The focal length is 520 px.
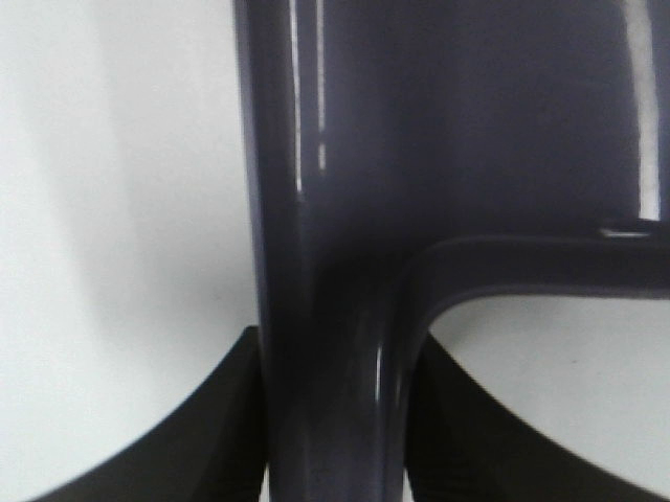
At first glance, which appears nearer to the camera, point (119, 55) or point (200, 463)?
point (200, 463)

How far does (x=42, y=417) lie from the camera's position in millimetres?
152

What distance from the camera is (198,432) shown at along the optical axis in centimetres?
7.6

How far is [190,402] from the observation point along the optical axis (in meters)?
0.085

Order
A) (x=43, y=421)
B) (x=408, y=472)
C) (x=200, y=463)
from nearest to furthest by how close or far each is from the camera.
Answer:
(x=200, y=463), (x=408, y=472), (x=43, y=421)

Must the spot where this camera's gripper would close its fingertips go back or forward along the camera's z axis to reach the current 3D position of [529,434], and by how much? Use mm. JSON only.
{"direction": "back", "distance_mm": 45}

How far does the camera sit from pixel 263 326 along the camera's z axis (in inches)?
4.89

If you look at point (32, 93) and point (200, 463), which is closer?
point (200, 463)

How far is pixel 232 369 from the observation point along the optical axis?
95 mm

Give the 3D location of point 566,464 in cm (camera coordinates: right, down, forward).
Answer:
(3.0, 3.0, 6.7)

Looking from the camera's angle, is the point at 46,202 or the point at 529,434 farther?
the point at 46,202

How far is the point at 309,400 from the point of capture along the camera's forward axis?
12.6cm

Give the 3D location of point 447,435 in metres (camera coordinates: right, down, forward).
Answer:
(0.017, 0.031, 0.078)

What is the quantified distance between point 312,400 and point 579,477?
0.073 meters

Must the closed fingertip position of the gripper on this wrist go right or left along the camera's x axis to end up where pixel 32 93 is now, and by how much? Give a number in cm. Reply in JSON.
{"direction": "left", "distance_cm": 6.7}

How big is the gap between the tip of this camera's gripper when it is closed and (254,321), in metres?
0.022

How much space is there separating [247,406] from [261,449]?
19 mm

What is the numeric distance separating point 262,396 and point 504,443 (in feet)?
0.155

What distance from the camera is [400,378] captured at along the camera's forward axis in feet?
0.371

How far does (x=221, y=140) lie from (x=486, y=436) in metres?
0.078

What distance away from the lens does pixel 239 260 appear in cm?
12.4

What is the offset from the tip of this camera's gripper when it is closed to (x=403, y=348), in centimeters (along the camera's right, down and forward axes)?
(1.5, -0.6, -1.1)

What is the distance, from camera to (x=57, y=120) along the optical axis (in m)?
0.119

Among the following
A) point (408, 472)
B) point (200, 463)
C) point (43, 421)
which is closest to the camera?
point (200, 463)

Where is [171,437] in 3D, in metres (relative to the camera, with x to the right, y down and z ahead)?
(-0.023, 0.030, 0.075)

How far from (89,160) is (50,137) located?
10 millimetres
